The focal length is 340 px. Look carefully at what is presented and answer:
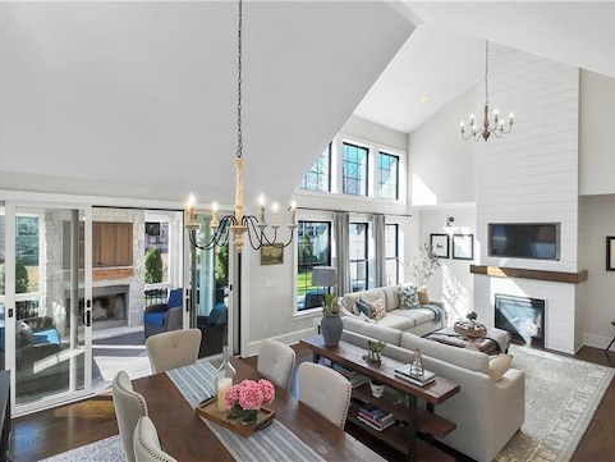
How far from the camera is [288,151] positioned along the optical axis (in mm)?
4656

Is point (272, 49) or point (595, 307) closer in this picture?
point (272, 49)

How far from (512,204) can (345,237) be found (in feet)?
9.87

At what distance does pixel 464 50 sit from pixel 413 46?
976mm

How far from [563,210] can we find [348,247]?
11.7ft

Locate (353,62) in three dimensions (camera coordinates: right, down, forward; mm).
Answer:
(504, -1841, 3735)

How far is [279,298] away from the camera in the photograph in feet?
18.5

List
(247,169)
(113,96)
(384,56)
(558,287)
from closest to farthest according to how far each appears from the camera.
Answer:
(113,96), (384,56), (247,169), (558,287)

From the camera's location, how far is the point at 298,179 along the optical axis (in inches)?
208

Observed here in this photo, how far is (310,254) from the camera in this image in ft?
20.6

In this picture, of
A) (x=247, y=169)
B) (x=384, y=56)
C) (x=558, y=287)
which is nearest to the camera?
(x=384, y=56)

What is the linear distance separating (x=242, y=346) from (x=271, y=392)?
11.2ft

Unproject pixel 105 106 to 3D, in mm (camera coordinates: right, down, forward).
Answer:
(-1865, -1147, 3197)

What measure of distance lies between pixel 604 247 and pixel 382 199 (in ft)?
12.7

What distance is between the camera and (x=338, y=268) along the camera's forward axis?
6341mm

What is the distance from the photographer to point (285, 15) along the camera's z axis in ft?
10.0

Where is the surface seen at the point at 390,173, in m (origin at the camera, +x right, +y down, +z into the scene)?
(1.88, -1.30, 7.73)

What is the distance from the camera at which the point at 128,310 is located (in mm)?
6850

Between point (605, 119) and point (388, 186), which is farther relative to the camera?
point (388, 186)

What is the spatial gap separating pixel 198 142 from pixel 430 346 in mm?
3258

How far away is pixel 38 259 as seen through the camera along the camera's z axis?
3.72 m

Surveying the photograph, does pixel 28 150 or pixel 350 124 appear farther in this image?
pixel 350 124

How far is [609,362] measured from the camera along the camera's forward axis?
5034 mm
